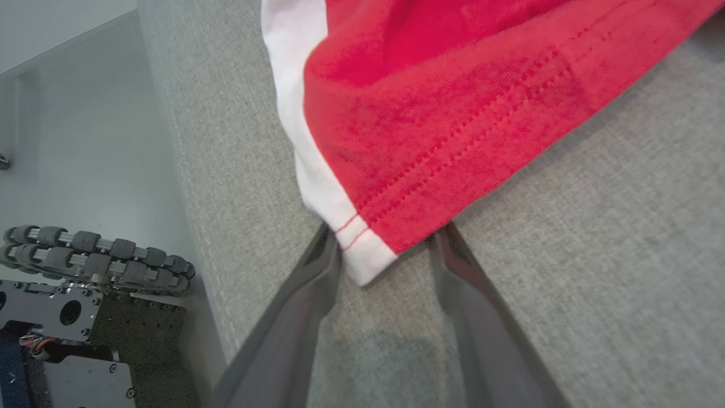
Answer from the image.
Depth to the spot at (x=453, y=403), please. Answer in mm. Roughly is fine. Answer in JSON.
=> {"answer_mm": 82}
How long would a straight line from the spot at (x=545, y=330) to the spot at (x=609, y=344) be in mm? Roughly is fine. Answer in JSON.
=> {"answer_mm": 16}
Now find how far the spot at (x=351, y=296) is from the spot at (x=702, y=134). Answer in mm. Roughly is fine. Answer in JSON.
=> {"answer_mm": 128}
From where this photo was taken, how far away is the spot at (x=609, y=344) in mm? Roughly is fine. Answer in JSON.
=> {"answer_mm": 76}
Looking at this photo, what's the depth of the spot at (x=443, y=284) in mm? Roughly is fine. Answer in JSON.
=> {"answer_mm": 83}
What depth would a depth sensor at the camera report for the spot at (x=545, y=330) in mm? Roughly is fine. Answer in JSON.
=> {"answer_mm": 82}
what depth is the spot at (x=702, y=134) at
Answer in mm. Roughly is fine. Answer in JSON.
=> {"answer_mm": 93}
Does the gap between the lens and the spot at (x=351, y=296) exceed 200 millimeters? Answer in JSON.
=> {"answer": false}
